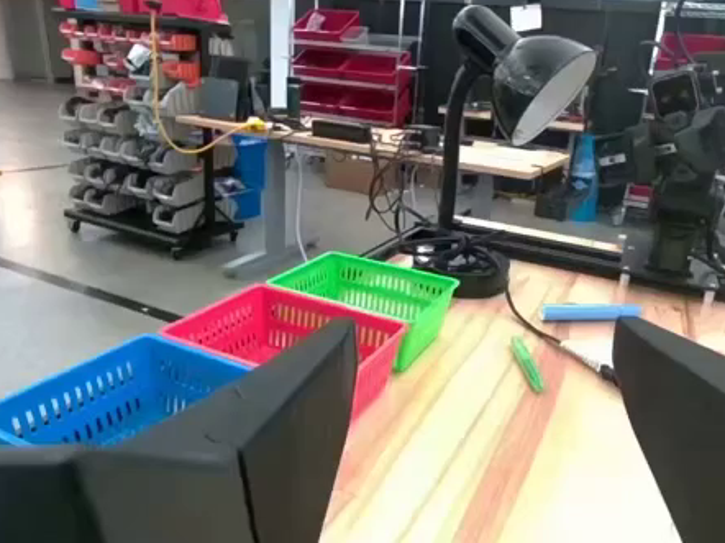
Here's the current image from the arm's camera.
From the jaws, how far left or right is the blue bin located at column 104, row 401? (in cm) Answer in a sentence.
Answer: To line the gripper up with the blue bin located at column 104, row 401, it needs to move 23.2 cm left.
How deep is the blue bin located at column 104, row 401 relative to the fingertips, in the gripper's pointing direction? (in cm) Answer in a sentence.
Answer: The forward offset of the blue bin located at column 104, row 401 from the gripper's fingertips along the gripper's pointing direction is 19.2 cm.
